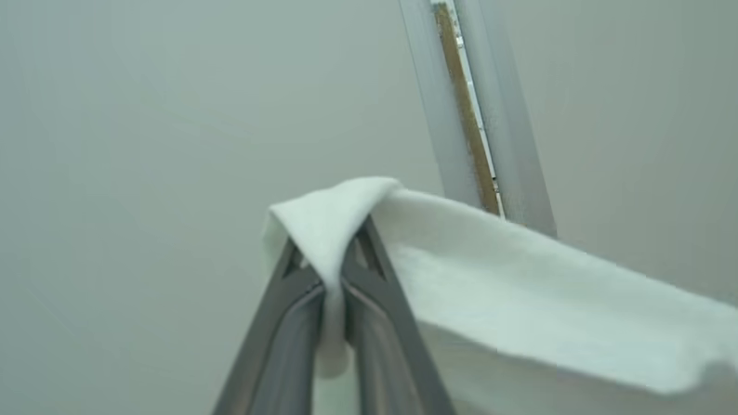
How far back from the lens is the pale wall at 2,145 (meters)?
0.367 metres
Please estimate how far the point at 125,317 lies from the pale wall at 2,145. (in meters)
0.192 metres
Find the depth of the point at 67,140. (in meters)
0.375 metres
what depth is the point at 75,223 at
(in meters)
0.374 metres
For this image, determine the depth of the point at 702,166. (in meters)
0.435 metres
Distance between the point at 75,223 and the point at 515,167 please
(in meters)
0.401 metres
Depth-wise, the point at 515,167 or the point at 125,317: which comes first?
the point at 125,317
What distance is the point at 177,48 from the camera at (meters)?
0.394 metres
